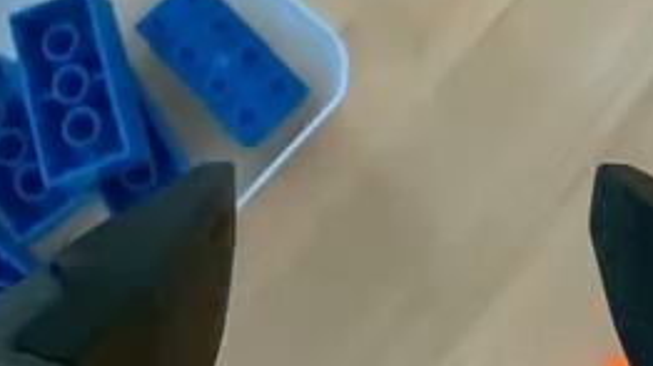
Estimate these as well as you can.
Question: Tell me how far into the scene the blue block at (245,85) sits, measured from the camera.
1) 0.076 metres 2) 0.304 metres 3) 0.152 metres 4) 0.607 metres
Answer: 2

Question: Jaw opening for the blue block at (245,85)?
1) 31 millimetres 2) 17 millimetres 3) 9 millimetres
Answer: 1

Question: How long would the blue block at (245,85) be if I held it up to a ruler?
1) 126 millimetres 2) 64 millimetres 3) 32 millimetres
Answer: 2

